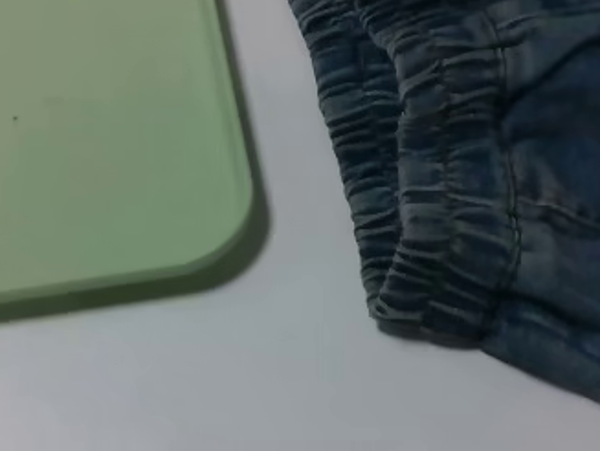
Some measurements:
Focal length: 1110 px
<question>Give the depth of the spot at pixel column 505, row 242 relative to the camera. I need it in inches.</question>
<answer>Roughly 15.5 inches.</answer>
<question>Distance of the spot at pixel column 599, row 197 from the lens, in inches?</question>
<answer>Somewhere near 16.5 inches.</answer>
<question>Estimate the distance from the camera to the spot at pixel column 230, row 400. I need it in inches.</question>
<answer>14.6 inches or so.</answer>
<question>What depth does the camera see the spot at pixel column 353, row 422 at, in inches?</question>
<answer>The camera is 14.4 inches from the spot at pixel column 353, row 422.</answer>
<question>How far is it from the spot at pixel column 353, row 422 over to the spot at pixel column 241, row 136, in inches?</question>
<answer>I get 4.8 inches.</answer>
